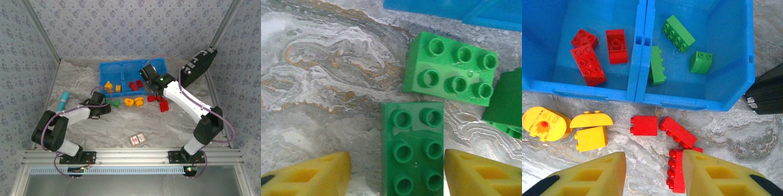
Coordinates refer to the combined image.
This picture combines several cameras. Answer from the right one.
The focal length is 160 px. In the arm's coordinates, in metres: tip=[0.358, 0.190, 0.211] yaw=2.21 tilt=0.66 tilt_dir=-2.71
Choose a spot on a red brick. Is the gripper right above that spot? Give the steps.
Red brick: pixel (644, 126)
Spot straight below the gripper: (637, 140)
Error right in the picture ≈ 0.009 m
Error up in the picture ≈ 0.024 m
Picture right, in the arm's axes = (cos(yaw), sin(yaw)) = (cos(2.21), sin(2.21)) = (-0.597, 0.803)
Picture up, in the arm's axes = (-sin(yaw), cos(yaw)) = (-0.803, -0.597)
Move = error right × picture right + error up × picture up = 0.009 × (-0.597, 0.803) + 0.024 × (-0.803, -0.597) = (-0.025, -0.007) m
Goal = tip + move = (0.358, 0.190) + (-0.025, -0.007) = (0.333, 0.183) m
Length of the move = √((-0.025)² + (-0.007)²) = 0.026 m
Lined up (within 0.02 m)? 0.026 ≥ 0.02, so no
